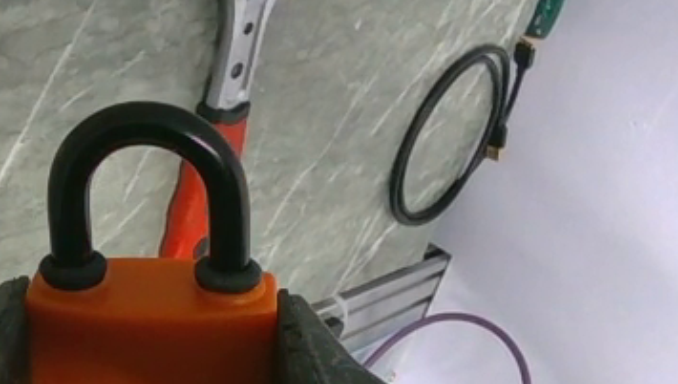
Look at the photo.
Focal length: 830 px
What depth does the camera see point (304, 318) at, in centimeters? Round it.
Around 13 centimeters
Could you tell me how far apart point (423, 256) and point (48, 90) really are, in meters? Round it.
Around 0.51 meters
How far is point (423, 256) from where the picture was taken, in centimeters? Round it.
Around 77 centimeters
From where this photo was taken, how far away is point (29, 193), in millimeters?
Around 325 millimeters
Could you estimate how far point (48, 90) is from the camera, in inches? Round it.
Around 12 inches
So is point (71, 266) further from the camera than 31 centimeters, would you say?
No
